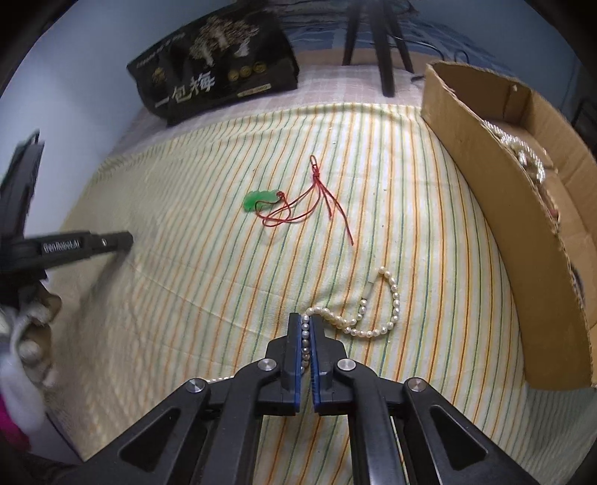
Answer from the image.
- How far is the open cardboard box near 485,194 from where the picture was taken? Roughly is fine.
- 11 centimetres or so.
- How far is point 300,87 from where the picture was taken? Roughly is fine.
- 25 centimetres or so.
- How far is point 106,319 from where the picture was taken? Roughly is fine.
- 16 centimetres or so.
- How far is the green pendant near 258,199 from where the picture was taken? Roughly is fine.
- 17 centimetres or so.
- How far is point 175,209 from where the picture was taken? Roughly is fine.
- 19 centimetres or so.
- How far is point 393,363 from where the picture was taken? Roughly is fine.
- 11 centimetres or so.
